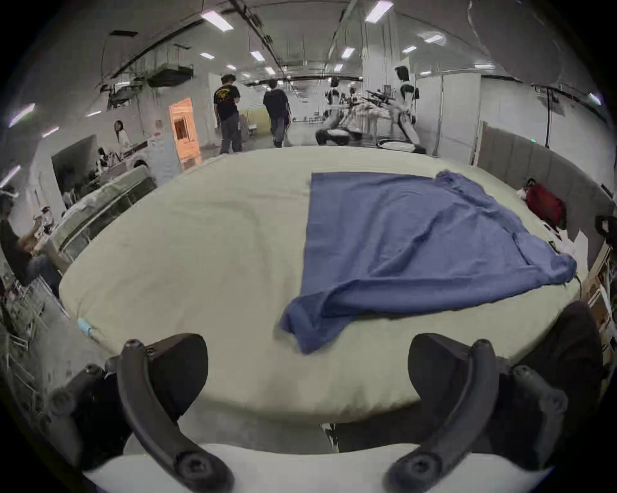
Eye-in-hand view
Check whether point column 204, row 112 lies at a greater depth than point column 302, row 247. Reply YES or NO. YES.
Depth of point column 228, row 257 from the viewer (cm)? Digits only. 24.6
Tell which is farther away: point column 381, row 189 or point column 327, row 380. point column 381, row 189
Of the two, point column 456, row 262 and point column 359, row 114, which one is farther back? point column 359, row 114
Could you tell me how far apart point column 228, row 257 and point column 456, row 262 really are (cm)? Digits only. 33.2
What's the as-the-crow-flies distance from point column 327, row 380 to point column 381, row 189 (cm)? Digits only. 39.5
